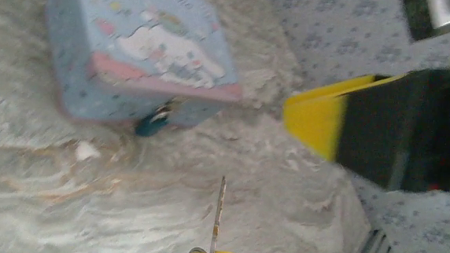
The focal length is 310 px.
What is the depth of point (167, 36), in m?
0.286
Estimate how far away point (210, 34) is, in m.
0.339
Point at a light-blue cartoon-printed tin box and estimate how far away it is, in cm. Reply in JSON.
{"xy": [140, 49], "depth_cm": 25.6}
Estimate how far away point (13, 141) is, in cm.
23.3
